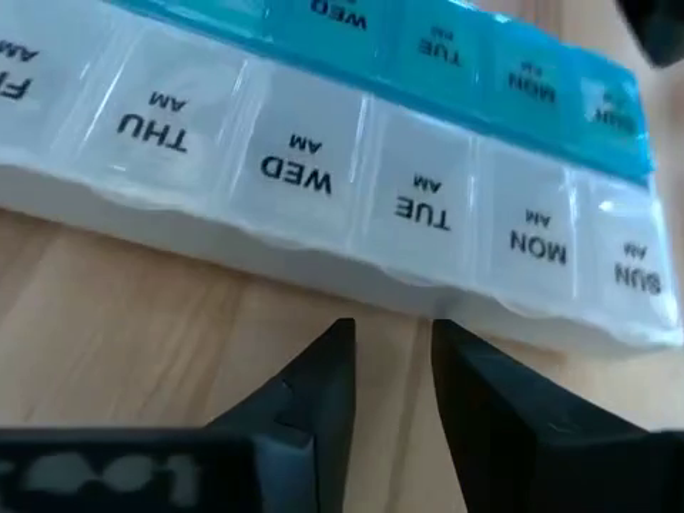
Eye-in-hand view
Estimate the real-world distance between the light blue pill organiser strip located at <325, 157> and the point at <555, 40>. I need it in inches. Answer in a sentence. In the real scene, the light blue pill organiser strip located at <325, 157> and the point at <555, 40> are separated by 3.3 inches, point to point.
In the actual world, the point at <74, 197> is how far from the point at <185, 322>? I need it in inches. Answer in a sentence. The actual distance between the point at <74, 197> and the point at <185, 322> is close to 1.4 inches.
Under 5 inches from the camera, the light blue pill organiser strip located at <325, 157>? yes
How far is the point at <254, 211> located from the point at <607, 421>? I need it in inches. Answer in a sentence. The vector from the point at <254, 211> to the point at <607, 421> has a length of 2.5 inches.
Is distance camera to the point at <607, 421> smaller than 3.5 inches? yes
